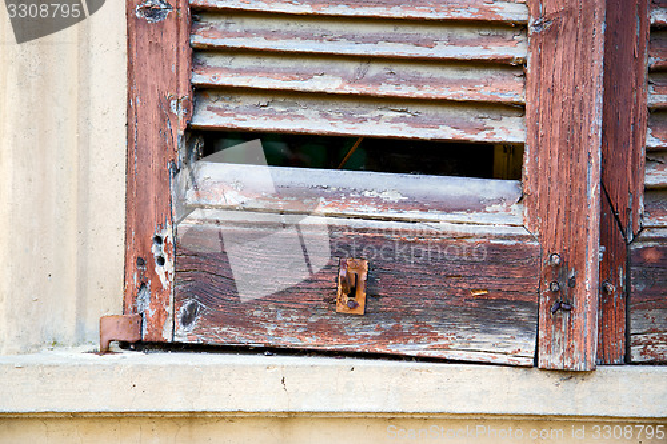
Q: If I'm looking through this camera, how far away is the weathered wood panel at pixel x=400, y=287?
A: Around 29.9in
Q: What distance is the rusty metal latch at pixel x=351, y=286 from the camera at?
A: Around 29.4in
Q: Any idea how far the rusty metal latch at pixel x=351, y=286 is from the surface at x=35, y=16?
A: Around 18.9in
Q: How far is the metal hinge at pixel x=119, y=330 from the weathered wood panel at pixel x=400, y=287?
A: Around 12.0in
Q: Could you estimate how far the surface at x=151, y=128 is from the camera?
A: Around 29.9in
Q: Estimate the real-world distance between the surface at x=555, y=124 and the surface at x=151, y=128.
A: Around 17.1in
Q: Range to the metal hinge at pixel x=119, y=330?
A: Around 29.6in
